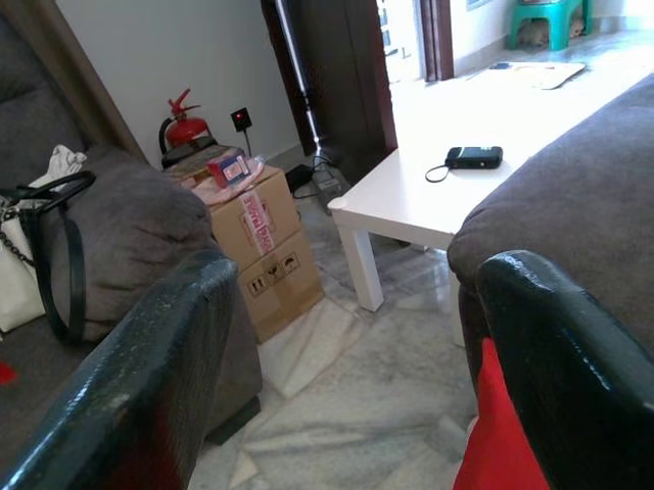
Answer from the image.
Q1. Quick one: depth of the spot at pixel (473, 323)? Measure in mm.
A1. 512

Q2. Can you see whether the spot at pixel (551, 262) or the spot at pixel (1, 275) is farther from the camera?
A2. spot at pixel (1, 275)

Q3. What's the spatial distance between the spot at pixel (1, 275) and the spot at pixel (377, 22)? Measure in mm.
A3. 898

Q4. distance between the spot at pixel (122, 179) and the spot at pixel (551, 262)? Measure in mm.
A4. 819

Q5. Camera-to-spot at pixel (396, 164) range? Measure in mm.
A5. 1030

